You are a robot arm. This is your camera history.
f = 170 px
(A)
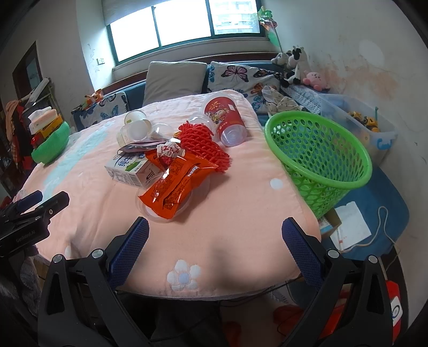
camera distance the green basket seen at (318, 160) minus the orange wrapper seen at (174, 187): 214 mm
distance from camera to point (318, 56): 844 mm
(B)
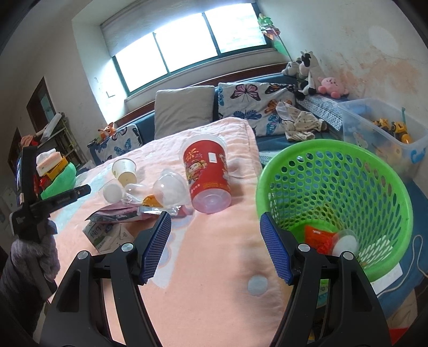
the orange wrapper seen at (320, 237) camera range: 325 mm
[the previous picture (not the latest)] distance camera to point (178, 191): 216 mm
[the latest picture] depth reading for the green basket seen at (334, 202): 317 mm
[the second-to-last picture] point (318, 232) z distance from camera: 178 mm
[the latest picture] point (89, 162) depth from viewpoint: 1534 mm
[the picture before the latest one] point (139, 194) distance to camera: 267 mm
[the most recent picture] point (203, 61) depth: 1726 mm
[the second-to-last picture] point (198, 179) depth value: 225 mm
